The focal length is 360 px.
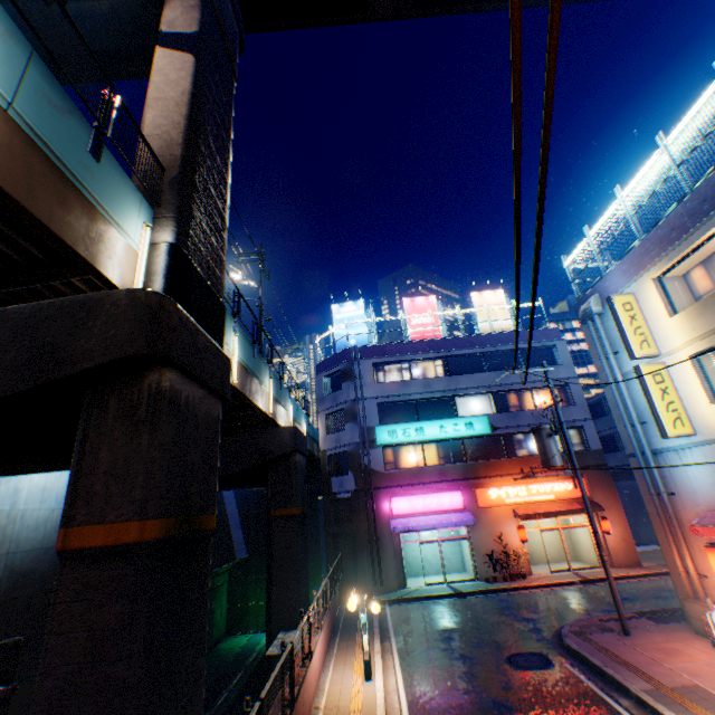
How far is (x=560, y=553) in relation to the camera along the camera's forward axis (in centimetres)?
2436

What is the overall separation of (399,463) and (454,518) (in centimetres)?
473

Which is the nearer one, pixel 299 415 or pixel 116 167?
pixel 116 167

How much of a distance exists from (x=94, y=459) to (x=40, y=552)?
12.9 metres

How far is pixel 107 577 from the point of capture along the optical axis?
569 centimetres

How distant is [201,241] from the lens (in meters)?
9.45

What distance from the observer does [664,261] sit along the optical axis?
474 inches

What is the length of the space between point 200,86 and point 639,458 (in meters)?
19.6

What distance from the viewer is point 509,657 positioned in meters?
11.8

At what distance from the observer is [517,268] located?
2.77 meters

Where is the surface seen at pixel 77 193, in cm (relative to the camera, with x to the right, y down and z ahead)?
(-477, -279, 609)

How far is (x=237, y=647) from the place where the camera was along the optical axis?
3198 cm

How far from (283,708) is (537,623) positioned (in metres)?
11.6

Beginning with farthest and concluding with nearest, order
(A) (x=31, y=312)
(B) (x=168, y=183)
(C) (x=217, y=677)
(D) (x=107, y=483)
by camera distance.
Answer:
(C) (x=217, y=677), (B) (x=168, y=183), (A) (x=31, y=312), (D) (x=107, y=483)

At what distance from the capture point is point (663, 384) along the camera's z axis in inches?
478

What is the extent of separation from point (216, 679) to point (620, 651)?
91.7 ft

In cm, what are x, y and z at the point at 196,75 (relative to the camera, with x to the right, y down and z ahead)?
(-474, -828, 1049)

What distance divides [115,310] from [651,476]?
17.8m

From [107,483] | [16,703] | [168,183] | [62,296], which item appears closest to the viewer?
[107,483]

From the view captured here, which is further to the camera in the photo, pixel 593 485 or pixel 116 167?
pixel 593 485

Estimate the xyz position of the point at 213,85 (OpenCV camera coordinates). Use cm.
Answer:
(-472, -894, 1175)

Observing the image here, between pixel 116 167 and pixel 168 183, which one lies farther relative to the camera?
pixel 168 183

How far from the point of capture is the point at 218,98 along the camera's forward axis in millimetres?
12086
